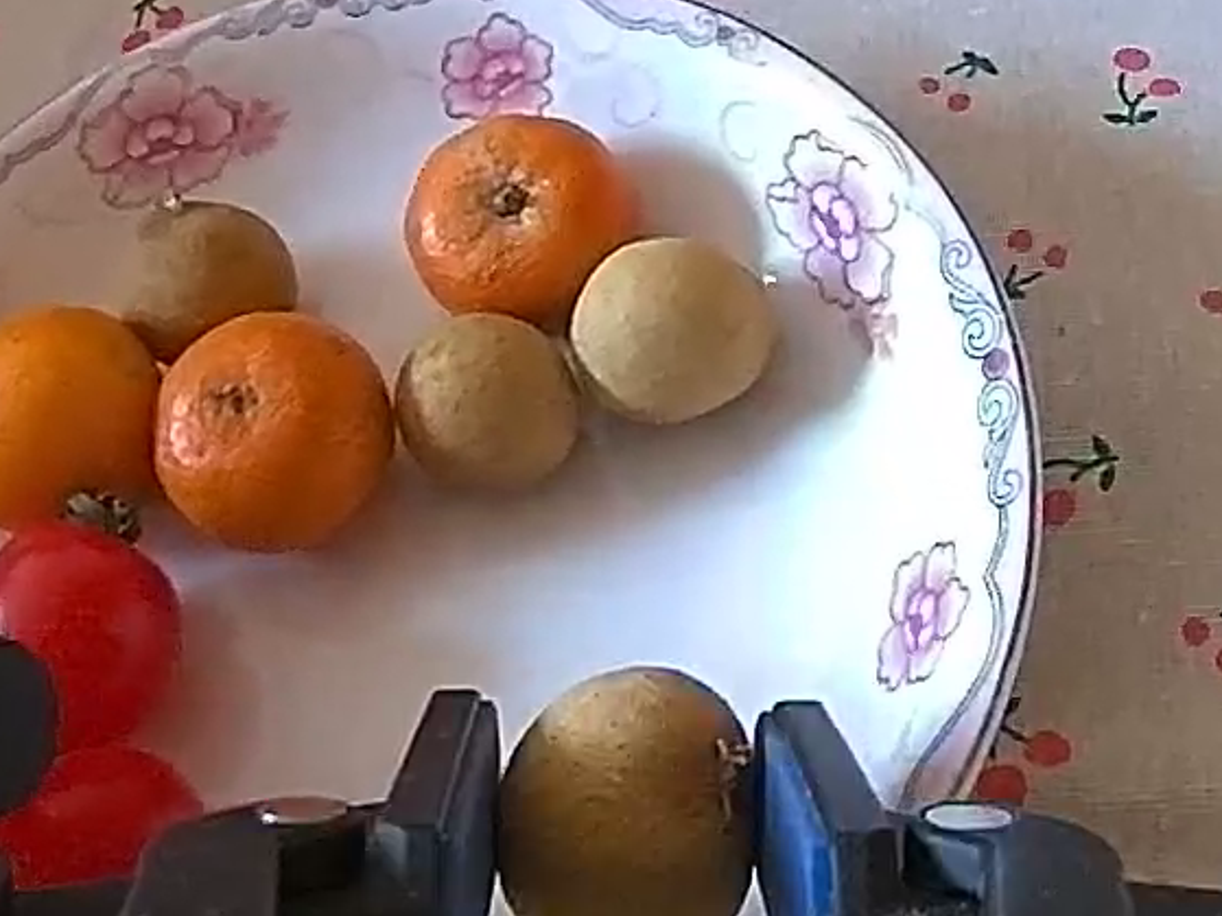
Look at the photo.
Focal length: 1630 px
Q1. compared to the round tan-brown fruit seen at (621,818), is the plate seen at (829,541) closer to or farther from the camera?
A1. Farther.

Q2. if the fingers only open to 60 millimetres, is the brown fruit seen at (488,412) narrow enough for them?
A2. Yes.

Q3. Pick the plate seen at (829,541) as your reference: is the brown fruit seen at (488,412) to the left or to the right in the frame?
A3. Left.

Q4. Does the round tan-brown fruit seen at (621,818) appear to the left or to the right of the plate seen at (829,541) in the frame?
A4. Left.

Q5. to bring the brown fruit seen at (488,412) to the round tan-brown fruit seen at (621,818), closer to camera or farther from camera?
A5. Closer.

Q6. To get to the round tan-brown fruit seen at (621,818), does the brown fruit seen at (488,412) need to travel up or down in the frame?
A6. Down.

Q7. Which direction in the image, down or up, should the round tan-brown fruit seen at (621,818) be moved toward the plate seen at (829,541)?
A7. Up.

